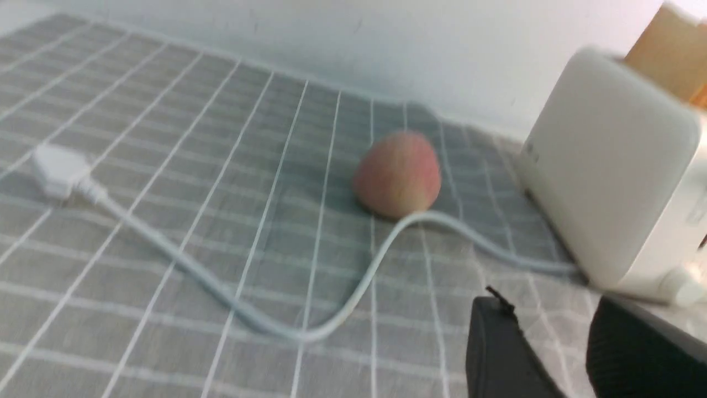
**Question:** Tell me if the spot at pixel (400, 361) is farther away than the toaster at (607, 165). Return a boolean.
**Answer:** False

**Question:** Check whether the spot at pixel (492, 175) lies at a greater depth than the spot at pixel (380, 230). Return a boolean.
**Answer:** True

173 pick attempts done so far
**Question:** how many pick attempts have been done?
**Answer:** 173 pick attempts

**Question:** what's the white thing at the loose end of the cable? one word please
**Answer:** plug

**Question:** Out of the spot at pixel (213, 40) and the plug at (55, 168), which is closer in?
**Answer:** It looks like the plug at (55, 168) is nearer.

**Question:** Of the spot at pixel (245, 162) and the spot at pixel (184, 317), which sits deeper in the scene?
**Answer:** Farther: the spot at pixel (245, 162)

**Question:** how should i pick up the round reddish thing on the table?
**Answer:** gently, around its sides

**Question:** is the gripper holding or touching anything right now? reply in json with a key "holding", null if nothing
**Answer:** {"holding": null}

